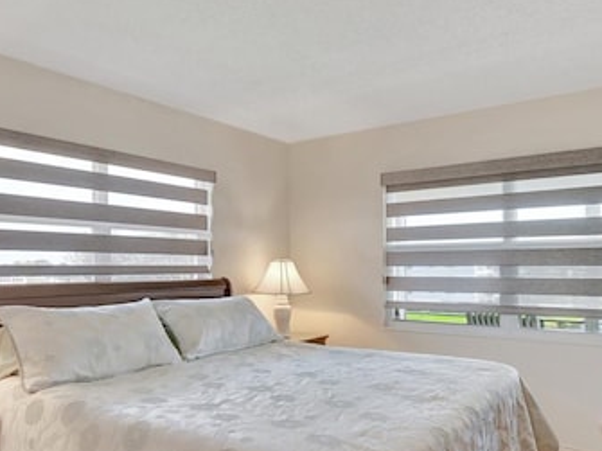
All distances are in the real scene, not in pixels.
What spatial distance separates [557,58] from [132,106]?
98.5 inches

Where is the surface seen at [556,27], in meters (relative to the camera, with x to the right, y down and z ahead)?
(1.18, -0.91, 2.86)

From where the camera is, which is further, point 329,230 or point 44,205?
point 329,230

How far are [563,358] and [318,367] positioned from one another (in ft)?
6.31

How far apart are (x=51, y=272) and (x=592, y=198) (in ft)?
11.0

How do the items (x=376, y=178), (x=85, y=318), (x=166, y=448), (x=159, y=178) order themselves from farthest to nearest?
(x=376, y=178)
(x=159, y=178)
(x=85, y=318)
(x=166, y=448)

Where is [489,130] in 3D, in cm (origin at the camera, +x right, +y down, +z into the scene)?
(130, -65, 413)

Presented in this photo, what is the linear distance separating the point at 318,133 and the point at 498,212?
1576mm

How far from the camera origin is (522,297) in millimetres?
3986

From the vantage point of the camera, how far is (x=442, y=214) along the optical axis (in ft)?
14.1

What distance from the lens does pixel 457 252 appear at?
421cm

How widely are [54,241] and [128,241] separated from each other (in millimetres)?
524

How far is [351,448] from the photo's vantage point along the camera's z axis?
154 centimetres

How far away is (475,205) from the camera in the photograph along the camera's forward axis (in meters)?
4.14

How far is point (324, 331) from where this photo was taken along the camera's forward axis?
4767 mm

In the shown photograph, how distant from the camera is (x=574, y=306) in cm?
379

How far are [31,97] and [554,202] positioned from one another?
3.30m

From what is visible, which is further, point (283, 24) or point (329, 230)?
point (329, 230)

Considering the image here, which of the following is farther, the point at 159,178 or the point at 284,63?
the point at 159,178

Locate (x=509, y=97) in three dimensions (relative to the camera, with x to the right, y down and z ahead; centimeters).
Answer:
(136, -82, 394)

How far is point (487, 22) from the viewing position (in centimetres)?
276

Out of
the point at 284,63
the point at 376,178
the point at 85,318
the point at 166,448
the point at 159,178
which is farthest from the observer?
the point at 376,178

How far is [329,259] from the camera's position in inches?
188
